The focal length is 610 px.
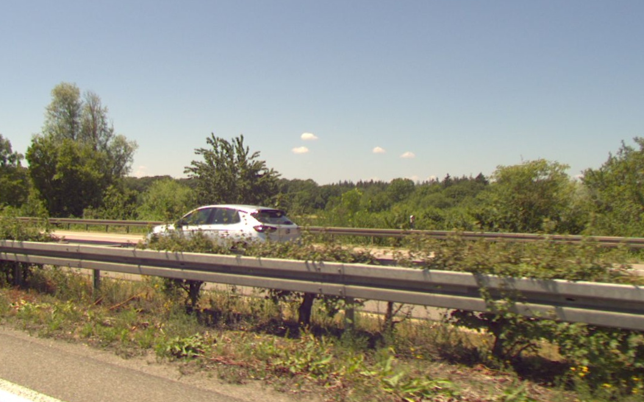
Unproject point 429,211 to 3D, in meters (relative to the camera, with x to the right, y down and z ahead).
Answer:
(4.90, 0.45, 29.69)

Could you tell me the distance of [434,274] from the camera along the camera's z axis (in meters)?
5.18

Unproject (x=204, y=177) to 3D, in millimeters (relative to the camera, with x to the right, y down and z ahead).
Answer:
(-8565, -1641, 43324)

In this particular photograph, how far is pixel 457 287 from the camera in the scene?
516cm

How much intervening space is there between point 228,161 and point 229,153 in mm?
783

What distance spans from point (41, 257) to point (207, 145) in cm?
3559

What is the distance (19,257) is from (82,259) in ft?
4.45

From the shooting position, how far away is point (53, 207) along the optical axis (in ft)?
145

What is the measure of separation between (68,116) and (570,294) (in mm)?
51998

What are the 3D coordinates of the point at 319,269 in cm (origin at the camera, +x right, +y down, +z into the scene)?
(-5, 62, 577)

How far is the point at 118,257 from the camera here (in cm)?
724

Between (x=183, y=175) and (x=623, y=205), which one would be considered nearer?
(x=623, y=205)

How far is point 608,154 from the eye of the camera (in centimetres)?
2825

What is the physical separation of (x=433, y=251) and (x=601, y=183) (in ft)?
80.1

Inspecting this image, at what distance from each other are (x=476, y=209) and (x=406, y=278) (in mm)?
22432

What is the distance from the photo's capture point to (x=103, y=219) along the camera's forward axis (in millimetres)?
43008

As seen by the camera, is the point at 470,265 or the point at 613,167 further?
the point at 613,167

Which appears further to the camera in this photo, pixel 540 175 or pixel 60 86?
pixel 60 86

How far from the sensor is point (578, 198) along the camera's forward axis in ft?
94.3

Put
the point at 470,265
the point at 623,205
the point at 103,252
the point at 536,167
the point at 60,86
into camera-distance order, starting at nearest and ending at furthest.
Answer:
the point at 470,265, the point at 103,252, the point at 623,205, the point at 536,167, the point at 60,86

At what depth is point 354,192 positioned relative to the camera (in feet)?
109

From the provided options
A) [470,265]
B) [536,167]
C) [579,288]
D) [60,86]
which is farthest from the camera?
[60,86]

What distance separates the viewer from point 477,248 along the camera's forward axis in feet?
17.7
